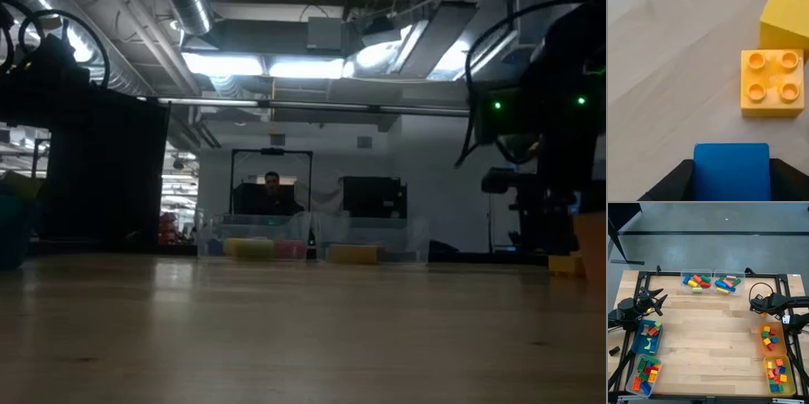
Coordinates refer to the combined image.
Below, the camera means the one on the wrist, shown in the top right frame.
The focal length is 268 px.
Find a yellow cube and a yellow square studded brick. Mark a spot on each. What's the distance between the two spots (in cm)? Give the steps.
Yellow cube: at (797, 7), depth: about 13.2 cm
Yellow square studded brick: at (773, 81), depth: about 13.7 cm
Offset in the image plane: about 3.8 cm
Depth offset = 13.7 - 13.2 = 0.5 cm
Straight-line distance = sqrt(offset in the image plane^2 + depth offset^2) = sqrt(3.8^2 + 0.5^2) = 3.8 cm
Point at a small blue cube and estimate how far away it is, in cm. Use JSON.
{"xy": [731, 179], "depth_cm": 10.0}
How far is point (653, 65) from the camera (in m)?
0.172
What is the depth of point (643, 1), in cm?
18.0
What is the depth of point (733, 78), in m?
0.163
